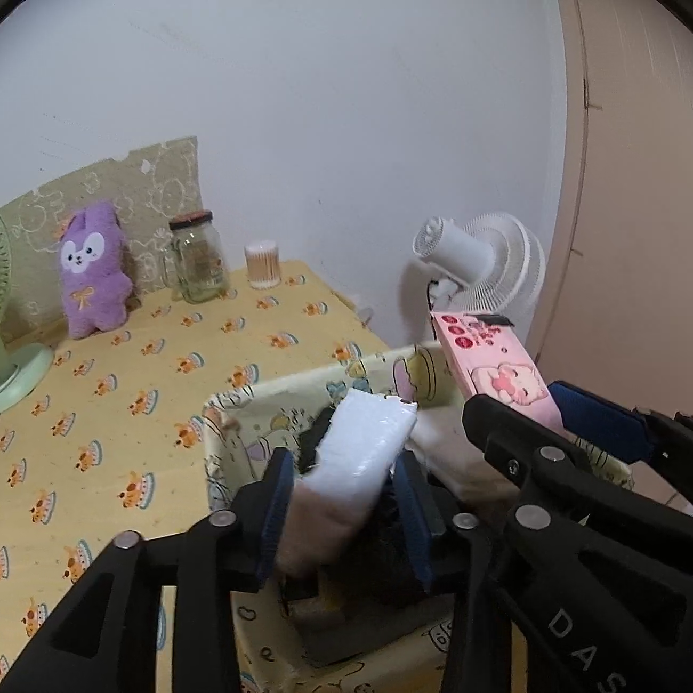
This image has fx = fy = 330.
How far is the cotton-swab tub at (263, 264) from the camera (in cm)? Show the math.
Actual size: about 5.6 cm
Edge pixels: (246, 267), (280, 263)
Size in pixels = sqrt((280 - 246)^2 + (267 - 263)^2) = 34 px
Depth = focal length * actual size / size in pixels = 330 * 5.6 / 34 = 54.4 cm
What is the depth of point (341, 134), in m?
0.519
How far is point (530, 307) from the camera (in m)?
0.556
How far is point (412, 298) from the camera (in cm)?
83.0
